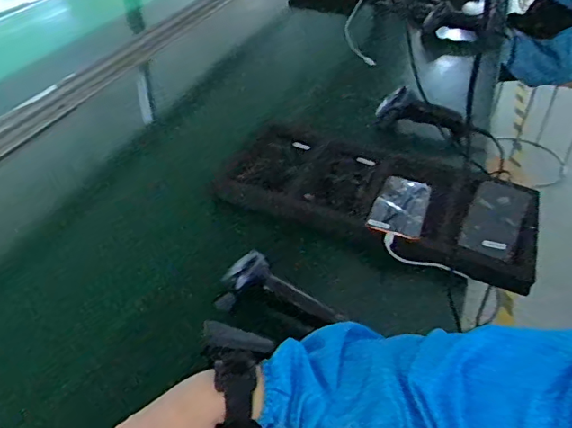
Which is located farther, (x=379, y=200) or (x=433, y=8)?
(x=433, y=8)

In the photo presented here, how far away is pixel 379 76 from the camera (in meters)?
1.392

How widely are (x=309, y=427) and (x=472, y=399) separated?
5.27 inches

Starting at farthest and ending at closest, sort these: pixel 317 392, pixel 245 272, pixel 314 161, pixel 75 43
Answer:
pixel 75 43
pixel 314 161
pixel 245 272
pixel 317 392

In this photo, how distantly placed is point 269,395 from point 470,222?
405 millimetres

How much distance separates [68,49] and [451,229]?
1.663 metres

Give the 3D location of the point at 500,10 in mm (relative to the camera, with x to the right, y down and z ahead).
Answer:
(528, -501, 1267)

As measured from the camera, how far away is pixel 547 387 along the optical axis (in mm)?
363

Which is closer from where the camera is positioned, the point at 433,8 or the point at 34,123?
the point at 34,123

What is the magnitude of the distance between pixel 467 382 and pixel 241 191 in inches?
17.91

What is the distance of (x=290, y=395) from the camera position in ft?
1.386

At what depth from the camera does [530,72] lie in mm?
1438

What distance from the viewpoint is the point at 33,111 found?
1.098 metres

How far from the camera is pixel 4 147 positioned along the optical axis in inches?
42.28

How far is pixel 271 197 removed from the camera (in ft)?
2.487

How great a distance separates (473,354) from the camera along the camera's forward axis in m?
0.411

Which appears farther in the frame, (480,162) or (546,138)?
(546,138)

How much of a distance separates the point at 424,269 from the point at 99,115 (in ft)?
5.806

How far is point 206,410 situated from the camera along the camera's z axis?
0.423 meters

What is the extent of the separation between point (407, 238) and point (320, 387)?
0.308 metres

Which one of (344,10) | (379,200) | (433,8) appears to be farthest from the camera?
(344,10)

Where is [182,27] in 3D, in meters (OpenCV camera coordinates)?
(-0.346, -0.622, 1.714)

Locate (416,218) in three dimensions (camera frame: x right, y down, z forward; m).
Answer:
(0.183, 0.007, 0.719)
